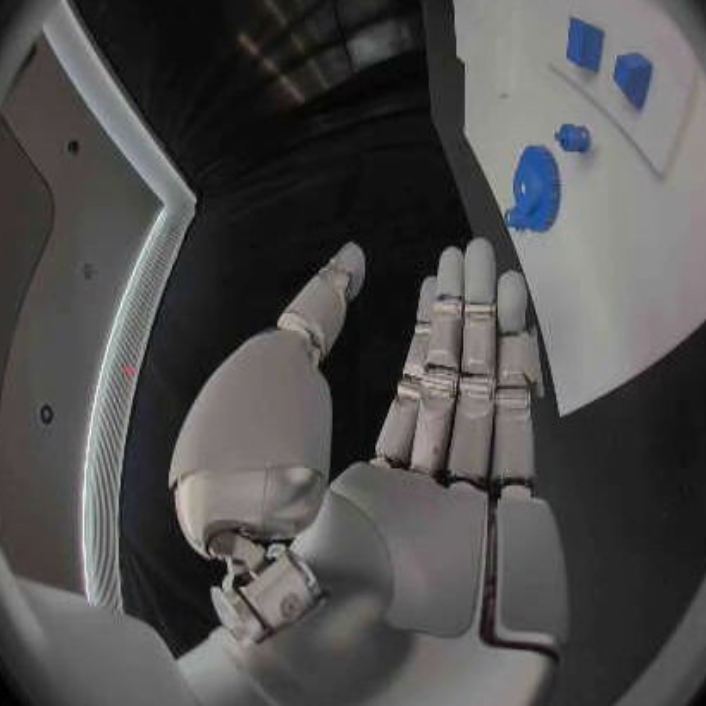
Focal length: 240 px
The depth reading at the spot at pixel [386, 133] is 37 inches.
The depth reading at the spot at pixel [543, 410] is 8 inches.
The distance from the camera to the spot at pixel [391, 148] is 36 inches.
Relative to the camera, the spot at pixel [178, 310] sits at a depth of 46 inches.
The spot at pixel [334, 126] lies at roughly 41 inches from the camera.
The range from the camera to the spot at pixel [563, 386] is 6 inches.
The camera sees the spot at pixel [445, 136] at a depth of 16 inches.
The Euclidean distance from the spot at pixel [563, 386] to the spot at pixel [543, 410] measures 3 inches.
